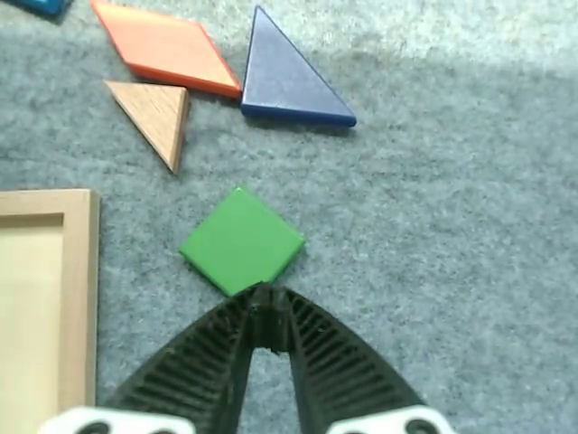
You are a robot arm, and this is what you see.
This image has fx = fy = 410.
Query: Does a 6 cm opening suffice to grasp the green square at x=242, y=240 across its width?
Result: Yes
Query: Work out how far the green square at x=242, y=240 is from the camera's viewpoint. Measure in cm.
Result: Approx. 15.7 cm
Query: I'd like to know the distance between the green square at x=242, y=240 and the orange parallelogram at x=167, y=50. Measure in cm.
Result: Approx. 8.6 cm
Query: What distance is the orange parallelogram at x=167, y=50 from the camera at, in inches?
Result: Approx. 6.7 in
